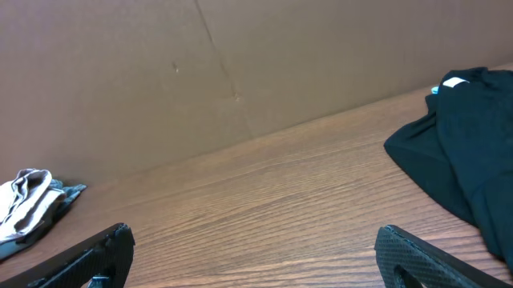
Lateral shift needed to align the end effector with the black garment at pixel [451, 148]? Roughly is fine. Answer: 10 inches right
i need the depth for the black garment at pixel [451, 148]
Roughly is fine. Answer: 13 inches
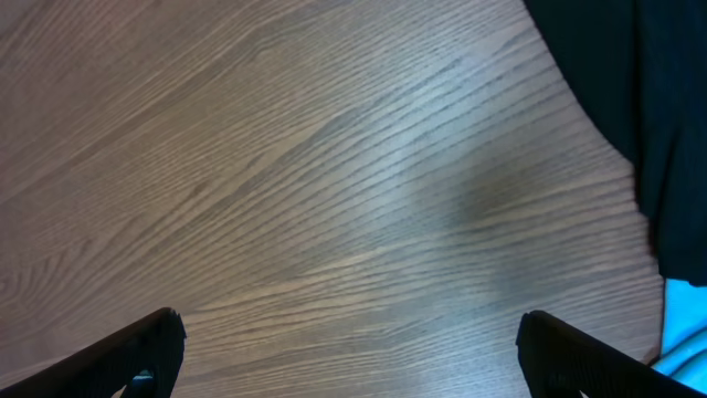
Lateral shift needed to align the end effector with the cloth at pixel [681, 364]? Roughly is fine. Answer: 9 inches right
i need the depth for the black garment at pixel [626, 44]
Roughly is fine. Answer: 9 inches
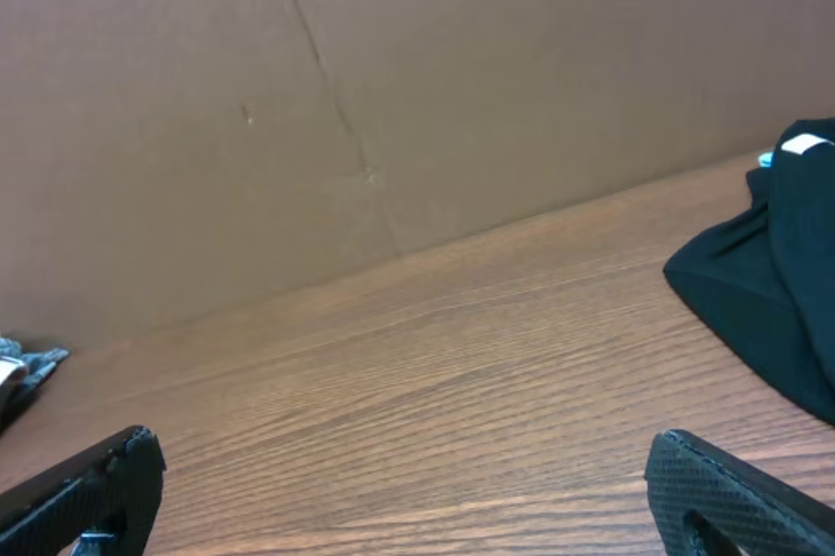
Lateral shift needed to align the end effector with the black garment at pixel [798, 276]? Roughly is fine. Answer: 10 inches right
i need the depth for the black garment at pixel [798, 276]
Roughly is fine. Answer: 13 inches
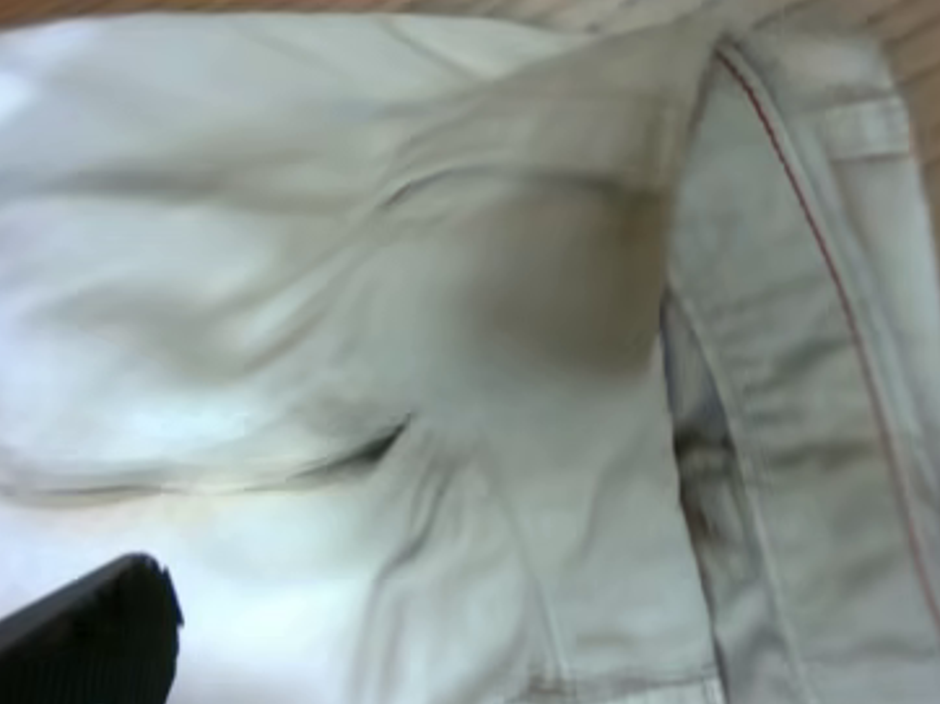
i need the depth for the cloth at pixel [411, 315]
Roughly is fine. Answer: 9 inches
